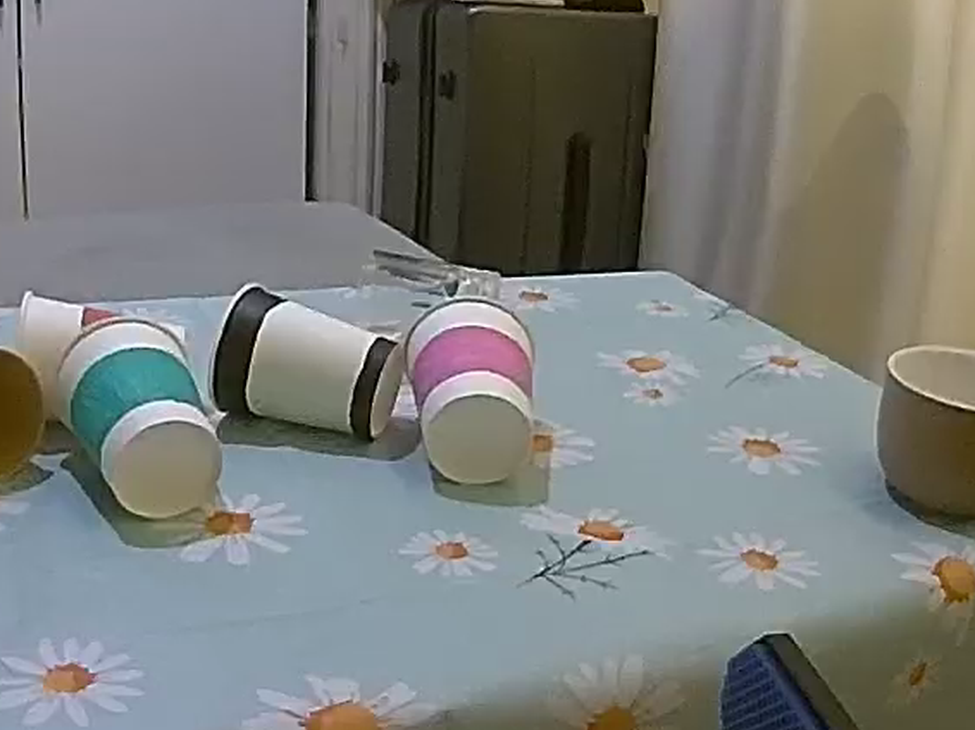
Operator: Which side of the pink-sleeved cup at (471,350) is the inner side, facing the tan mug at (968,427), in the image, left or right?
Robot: right
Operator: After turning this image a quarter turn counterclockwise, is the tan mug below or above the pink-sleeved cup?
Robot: above
